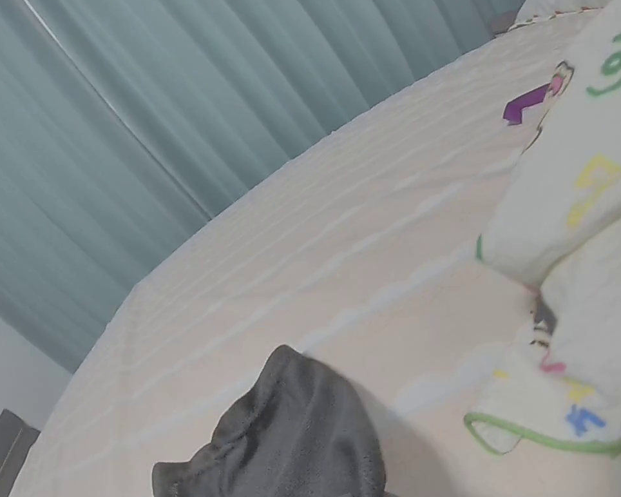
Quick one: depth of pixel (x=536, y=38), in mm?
540
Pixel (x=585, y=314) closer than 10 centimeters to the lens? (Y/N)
Y
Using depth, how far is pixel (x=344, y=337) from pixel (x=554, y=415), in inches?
5.2
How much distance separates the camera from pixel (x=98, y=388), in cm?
49.8
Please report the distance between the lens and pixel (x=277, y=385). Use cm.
16.4
